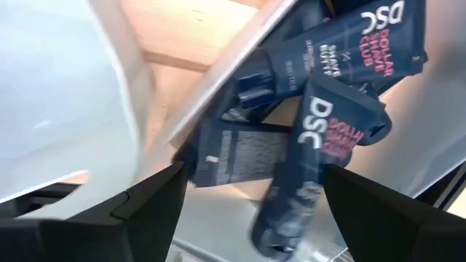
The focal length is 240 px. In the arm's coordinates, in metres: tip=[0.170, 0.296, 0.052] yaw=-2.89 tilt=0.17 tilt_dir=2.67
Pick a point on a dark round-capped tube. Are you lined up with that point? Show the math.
Dark round-capped tube: pixel (362, 47)
Where the gripper would land: (244, 139)
Error right in the image ≈ 0.055 m
Error up in the image ≈ 0.051 m
Image right, in the arm's axes = (cos(yaw), sin(yaw)) = (cos(-2.89), sin(-2.89)) = (-0.969, -0.249)
Image up, in the arm's axes = (-sin(yaw), cos(yaw)) = (0.249, -0.969)
Move = error right · image right + error up · image up = 0.055 · (-0.969, -0.249) + 0.051 · (0.249, -0.969) = (-0.041, -0.063) m
Target = tip + move = (0.170, 0.296) + (-0.041, -0.063) = (0.129, 0.233) m
Length of the move = √((-0.041)² + (-0.063)²) = 0.075 m
Lined up (within 0.02 m)? 0.075 ≥ 0.02, so no
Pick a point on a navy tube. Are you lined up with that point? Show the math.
Navy tube: pixel (338, 113)
Where the gripper would land: (244, 139)
Error right in the image ≈ 0.041 m
Error up in the image ≈ 0.023 m
Image right, in the arm's axes = (cos(yaw), sin(yaw)) = (cos(-2.89), sin(-2.89)) = (-0.969, -0.249)
Image up, in the arm's axes = (-sin(yaw), cos(yaw)) = (0.249, -0.969)
Move = error right · image right + error up · image up = 0.041 · (-0.969, -0.249) + 0.023 · (0.249, -0.969) = (-0.034, -0.032) m
Target = tip + move = (0.170, 0.296) + (-0.034, -0.032) = (0.136, 0.264) m
Length of the move = √((-0.034)² + (-0.032)²) = 0.047 m
Lined up (within 0.02 m)? 0.047 ≥ 0.02, so no
